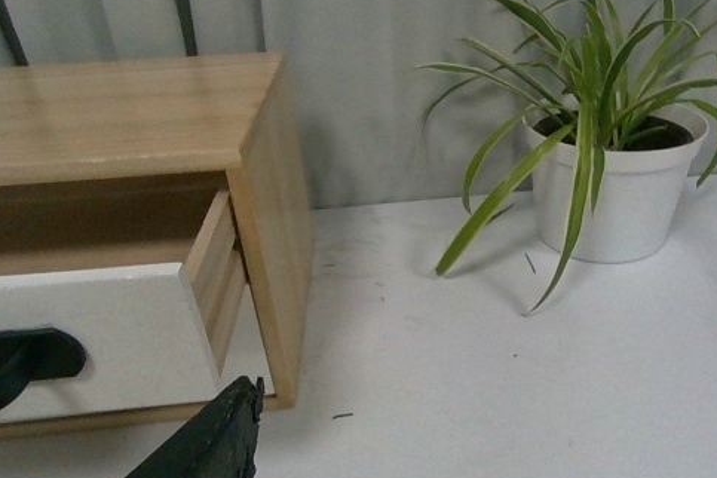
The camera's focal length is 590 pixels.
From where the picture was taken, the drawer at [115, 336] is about 27.1 centimetres away.
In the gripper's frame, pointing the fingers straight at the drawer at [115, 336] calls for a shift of 15.2 centimetres to the left and 10.2 centimetres down.
